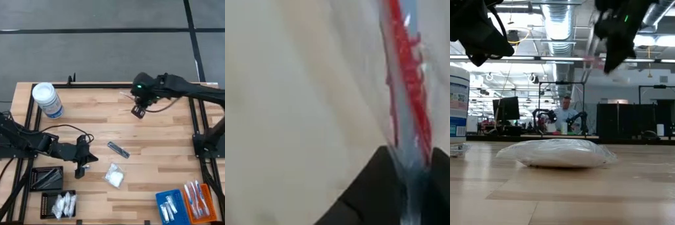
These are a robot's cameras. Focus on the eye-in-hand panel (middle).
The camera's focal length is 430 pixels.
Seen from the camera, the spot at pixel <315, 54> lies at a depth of 30.8 centimetres.
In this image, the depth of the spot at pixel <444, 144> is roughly 29.7 centimetres.
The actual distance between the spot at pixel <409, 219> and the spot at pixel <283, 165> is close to 21.4 centimetres.
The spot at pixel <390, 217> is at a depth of 6.9 centimetres.
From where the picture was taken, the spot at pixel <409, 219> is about 9.8 centimetres away.
